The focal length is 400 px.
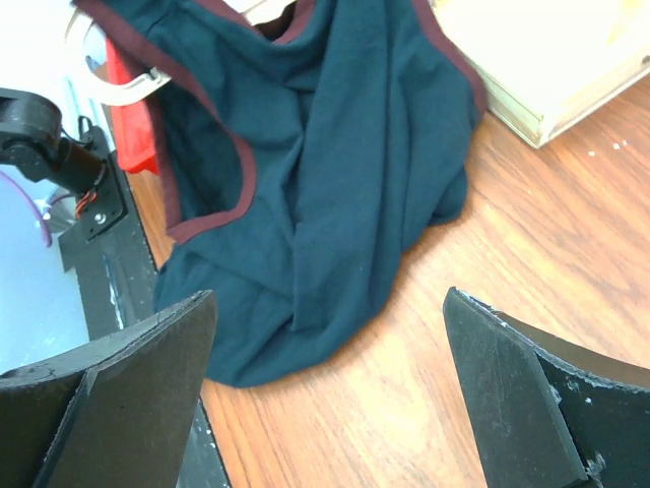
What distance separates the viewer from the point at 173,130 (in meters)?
0.412

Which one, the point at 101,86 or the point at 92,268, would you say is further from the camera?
the point at 92,268

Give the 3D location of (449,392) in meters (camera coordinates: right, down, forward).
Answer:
(0.094, 0.115, 0.321)

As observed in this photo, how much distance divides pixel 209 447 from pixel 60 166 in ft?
1.298

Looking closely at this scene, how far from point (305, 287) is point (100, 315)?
0.984 ft

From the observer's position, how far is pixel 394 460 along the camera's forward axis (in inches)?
12.53

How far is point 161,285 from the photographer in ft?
1.403

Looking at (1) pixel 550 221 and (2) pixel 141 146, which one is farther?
(2) pixel 141 146

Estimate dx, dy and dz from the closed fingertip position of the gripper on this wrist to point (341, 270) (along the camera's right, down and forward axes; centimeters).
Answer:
(0.9, 0.0, 19.8)

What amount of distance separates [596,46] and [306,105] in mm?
279

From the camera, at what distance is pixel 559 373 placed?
0.075 m

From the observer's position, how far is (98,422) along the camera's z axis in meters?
0.075

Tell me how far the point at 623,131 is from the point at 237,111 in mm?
344

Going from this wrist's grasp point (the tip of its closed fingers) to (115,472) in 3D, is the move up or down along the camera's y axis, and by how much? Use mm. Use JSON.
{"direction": "down", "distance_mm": 28}

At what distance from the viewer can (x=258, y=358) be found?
35.5 centimetres

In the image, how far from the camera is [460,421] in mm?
311

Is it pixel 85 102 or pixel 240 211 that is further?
pixel 85 102

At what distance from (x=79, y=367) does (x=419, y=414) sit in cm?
29.6

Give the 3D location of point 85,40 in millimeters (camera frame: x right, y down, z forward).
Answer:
(-213, -181, 340)

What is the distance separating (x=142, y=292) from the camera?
0.472 metres

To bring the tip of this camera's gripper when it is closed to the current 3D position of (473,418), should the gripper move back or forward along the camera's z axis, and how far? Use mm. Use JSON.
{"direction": "back", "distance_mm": 29}

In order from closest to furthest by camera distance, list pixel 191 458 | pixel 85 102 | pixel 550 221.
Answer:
pixel 550 221 → pixel 191 458 → pixel 85 102

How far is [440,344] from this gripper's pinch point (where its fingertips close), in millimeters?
217

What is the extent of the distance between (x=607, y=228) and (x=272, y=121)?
0.305 meters

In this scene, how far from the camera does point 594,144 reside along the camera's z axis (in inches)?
13.68

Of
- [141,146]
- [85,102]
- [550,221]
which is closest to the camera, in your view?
[550,221]

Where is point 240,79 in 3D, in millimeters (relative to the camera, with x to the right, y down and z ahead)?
(-85, -157, 366)
